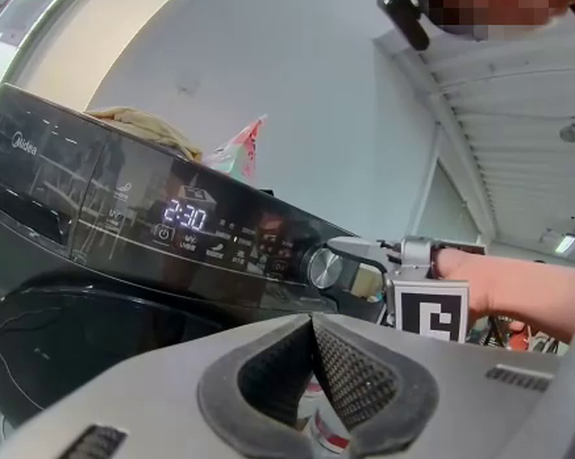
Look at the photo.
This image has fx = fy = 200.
how much farther is the spot at (319, 251) compared to the spot at (157, 254)
I need it in m. Leave out the unit.
0.080
Find the depth of the spot at (407, 78). I need it in m. Leave out the unit.
1.271
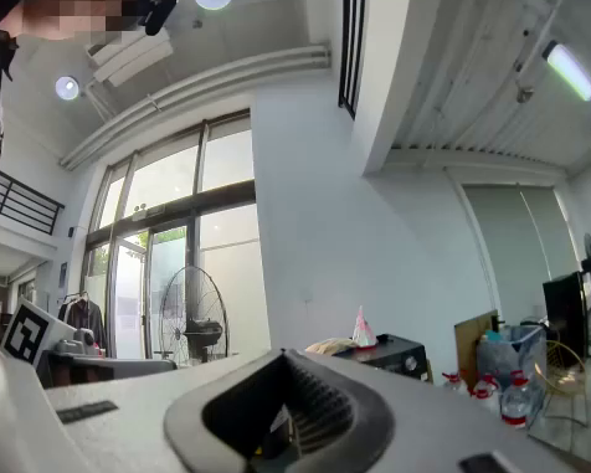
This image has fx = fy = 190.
how much farther is the spot at (193, 129) compared to the spot at (442, 312)
I need it in m. Leave out the unit.
1.637
Find the depth of the spot at (407, 334). I need it in m. Leave out the unit.
1.375
